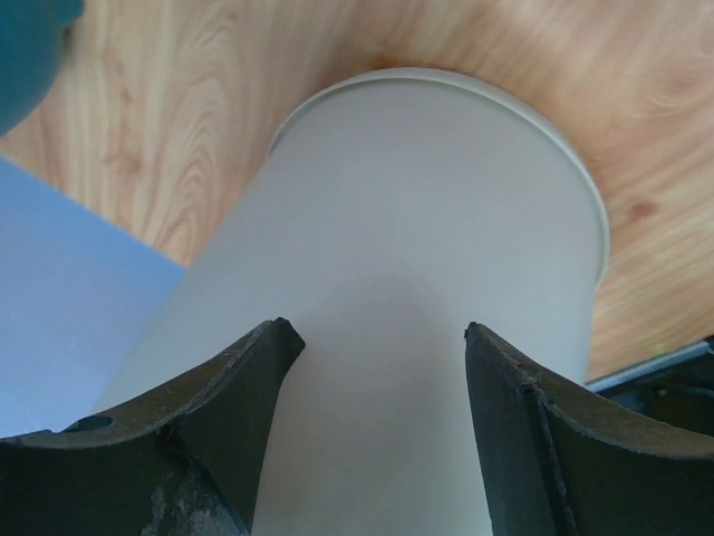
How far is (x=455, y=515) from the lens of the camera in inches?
5.40

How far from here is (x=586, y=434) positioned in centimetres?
6.6

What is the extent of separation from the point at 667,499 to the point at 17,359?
0.53m

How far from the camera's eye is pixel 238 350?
0.370 ft

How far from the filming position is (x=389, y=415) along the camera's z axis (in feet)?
0.47

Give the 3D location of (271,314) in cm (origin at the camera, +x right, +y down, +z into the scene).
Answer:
(-2.9, 1.6, 16.4)

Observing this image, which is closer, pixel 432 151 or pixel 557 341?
pixel 557 341

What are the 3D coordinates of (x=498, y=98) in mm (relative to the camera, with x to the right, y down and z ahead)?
(73, -88, 247)

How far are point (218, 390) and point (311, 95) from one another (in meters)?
0.25

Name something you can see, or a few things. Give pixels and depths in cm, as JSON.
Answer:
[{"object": "bucket", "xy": [420, 223], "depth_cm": 19.0}]

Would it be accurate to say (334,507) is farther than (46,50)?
No

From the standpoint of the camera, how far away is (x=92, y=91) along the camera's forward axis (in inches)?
14.73

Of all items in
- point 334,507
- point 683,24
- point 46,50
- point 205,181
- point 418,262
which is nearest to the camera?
point 334,507

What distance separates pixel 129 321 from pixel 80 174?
151mm

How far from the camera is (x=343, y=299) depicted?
0.544ft

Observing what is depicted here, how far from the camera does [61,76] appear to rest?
37.4 cm

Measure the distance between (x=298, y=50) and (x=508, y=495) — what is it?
0.27 m

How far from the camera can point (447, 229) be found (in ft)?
0.62
